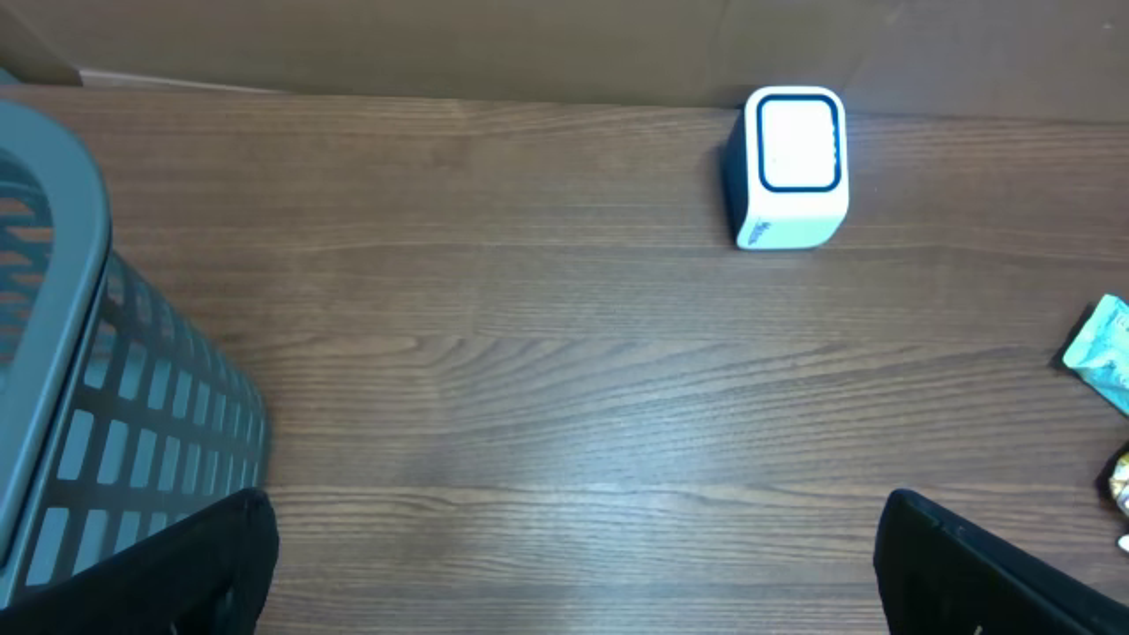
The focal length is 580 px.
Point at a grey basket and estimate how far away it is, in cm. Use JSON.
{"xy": [134, 429], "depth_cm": 25.9}
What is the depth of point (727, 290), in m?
0.518
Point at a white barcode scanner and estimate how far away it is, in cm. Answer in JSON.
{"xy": [785, 150], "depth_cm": 48.5}
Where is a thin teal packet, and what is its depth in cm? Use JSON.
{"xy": [1096, 355], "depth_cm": 50.3}
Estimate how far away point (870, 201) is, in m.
0.561
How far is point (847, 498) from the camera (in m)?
0.460
